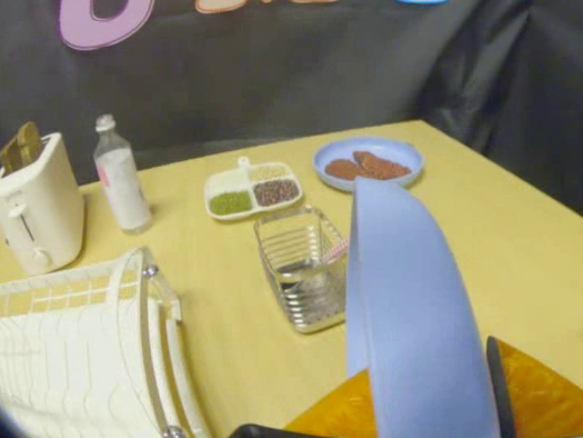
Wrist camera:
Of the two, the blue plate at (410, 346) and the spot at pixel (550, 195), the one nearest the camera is the blue plate at (410, 346).
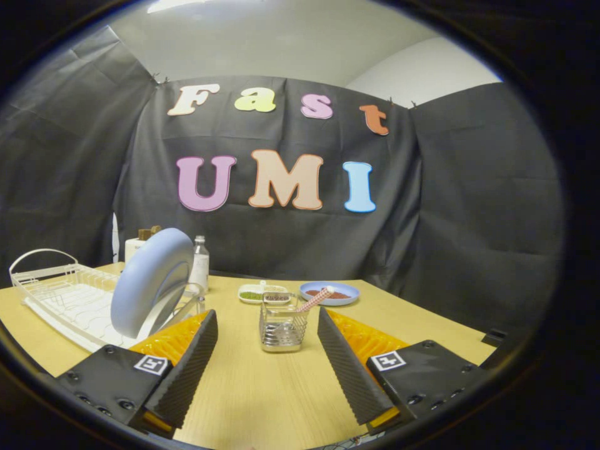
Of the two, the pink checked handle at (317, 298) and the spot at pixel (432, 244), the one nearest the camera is the pink checked handle at (317, 298).
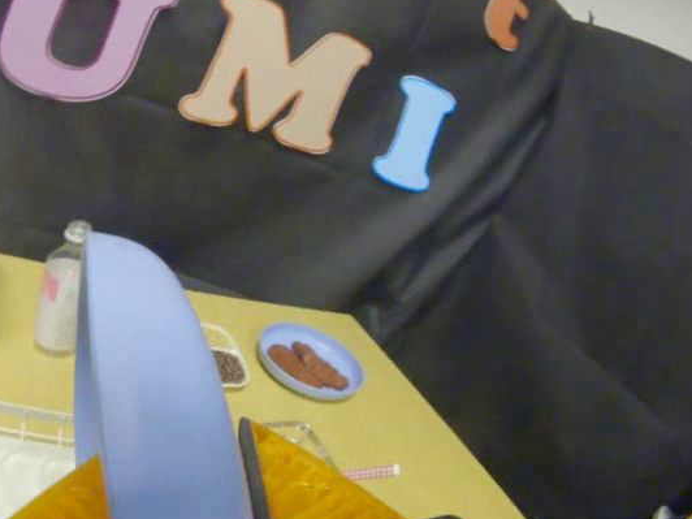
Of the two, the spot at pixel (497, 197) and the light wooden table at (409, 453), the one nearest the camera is the light wooden table at (409, 453).
